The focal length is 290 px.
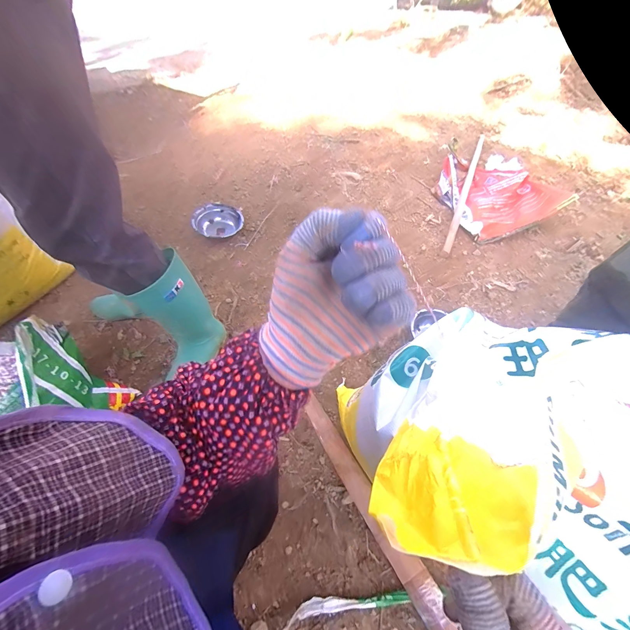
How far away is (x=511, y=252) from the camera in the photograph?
127.0 centimetres

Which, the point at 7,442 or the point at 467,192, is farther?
the point at 467,192

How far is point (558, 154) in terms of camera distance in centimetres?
199.0

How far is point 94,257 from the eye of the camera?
1.627ft

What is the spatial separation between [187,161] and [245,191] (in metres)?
0.332

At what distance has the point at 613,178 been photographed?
196.6cm

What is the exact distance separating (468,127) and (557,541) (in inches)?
94.66

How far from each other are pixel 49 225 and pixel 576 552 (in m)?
0.771

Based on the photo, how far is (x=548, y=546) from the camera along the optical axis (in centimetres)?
28.5

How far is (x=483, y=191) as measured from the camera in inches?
57.44

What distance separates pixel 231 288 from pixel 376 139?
4.219 ft

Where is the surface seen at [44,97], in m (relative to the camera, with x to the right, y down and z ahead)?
(-0.358, -0.287, 0.385)

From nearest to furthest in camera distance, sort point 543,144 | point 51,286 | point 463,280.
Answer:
point 51,286 < point 463,280 < point 543,144

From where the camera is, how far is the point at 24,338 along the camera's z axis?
0.530 metres

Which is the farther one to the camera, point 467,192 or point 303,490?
point 467,192

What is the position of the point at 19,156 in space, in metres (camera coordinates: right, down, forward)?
(-0.480, -0.258, 0.474)

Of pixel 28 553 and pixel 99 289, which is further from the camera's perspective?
pixel 99 289

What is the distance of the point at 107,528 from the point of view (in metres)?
0.165

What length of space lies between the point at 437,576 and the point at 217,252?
3.398 ft

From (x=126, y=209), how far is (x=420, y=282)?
1.164 m

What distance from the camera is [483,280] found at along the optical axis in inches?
45.73

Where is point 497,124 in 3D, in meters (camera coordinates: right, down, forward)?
(1.285, -1.343, 2.054)

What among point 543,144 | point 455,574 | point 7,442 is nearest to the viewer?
point 7,442
